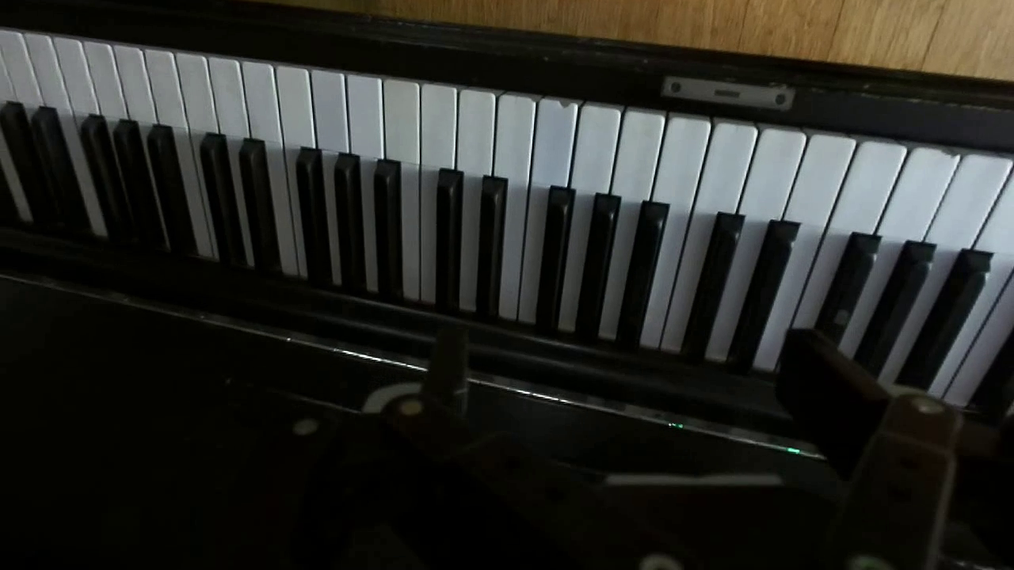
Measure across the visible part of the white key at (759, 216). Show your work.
True span ~ 14.4 cm
Edge pixels: (719, 360), (785, 129)
Apparent span = sqrt((785 - 719)**2 + (360 - 129)**2) = 240 px
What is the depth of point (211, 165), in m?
0.389
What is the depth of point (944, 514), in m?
0.080
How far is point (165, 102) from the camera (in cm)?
38.2
